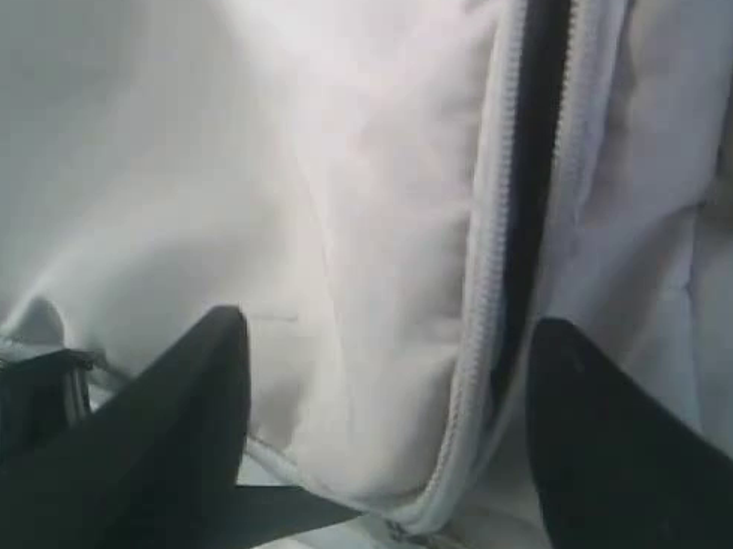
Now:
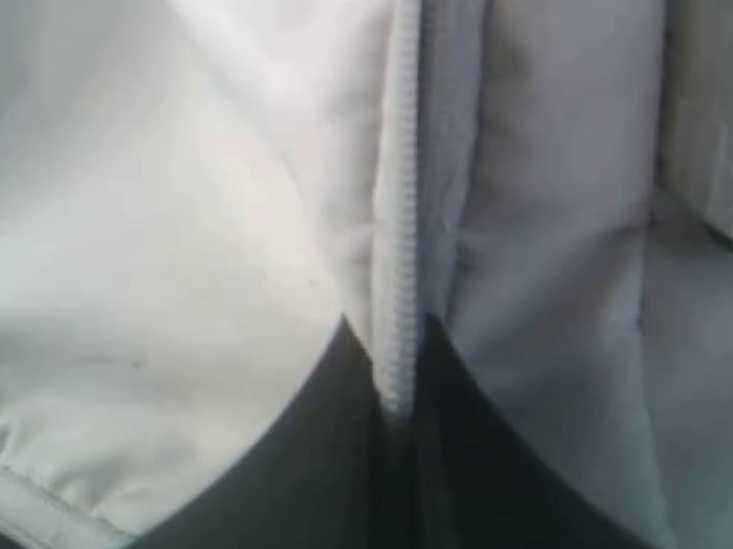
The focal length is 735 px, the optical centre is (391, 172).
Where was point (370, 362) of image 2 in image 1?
[461, 313]
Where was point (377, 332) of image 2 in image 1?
[466, 291]
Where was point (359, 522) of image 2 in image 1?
on the gripper
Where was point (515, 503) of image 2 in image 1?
on the gripper
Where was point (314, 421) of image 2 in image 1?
on the gripper
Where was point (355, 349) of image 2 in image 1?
on the gripper
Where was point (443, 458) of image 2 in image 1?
on the gripper
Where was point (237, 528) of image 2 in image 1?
on the gripper
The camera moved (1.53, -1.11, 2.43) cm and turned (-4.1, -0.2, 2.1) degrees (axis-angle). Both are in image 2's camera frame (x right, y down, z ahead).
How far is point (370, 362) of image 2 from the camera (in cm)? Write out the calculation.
In image 1: (461, 313)
Lens distortion: small
Without the rotation = (461, 313) rotated by (4.1, 0.2, -2.1) degrees = (467, 257)
Disparity in y = 257 - 362 = -105 px
Pixels from centre = 257 - 172 = 85 px
Depth = (focal length · move down - pixels from centre · move ahead) / disparity = (735 · (-1.11) - 85 · 2.43) / (-105) = (-815.85 - 206.55) / (-105) = -1022.4 / (-105) = 9.7 cm
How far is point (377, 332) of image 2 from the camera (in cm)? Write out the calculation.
In image 1: (466, 291)
Lens distortion: small
Without the rotation = (466, 291) rotated by (4.1, 0.2, -2.1) degrees = (471, 235)
Disparity in y = 235 - 332 = -97 px
Pixels from centre = 235 - 172 = 63 px
Depth = (focal length · move down - pixels from centre · move ahead) / disparity = (735 · (-1.11) - 63 · 2.43) / (-97) = (-815.85 - 153.09) / (-97) = -968.94 / (-97) = 10.0 cm
